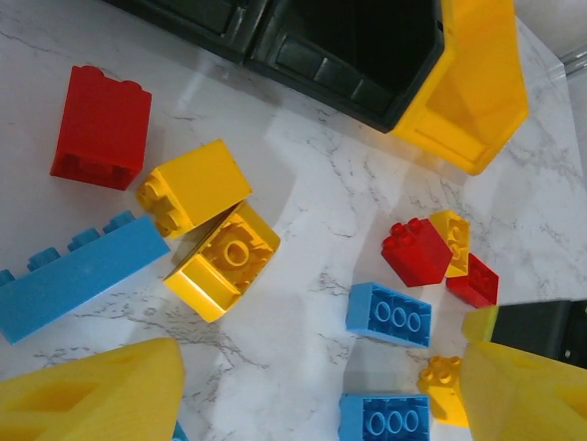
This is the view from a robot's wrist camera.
If a tool must reach the yellow brick near (201, 184) from the side facing the long blue brick near (63, 282), is that right or left, from the camera's view?

left

Which direction of camera yaw, left or right, would take the yellow brick near (201, 184) farther from the middle of the image?

right

To centre the long blue brick near (63, 282) in the frame, would a right or left pan of the camera help?

left

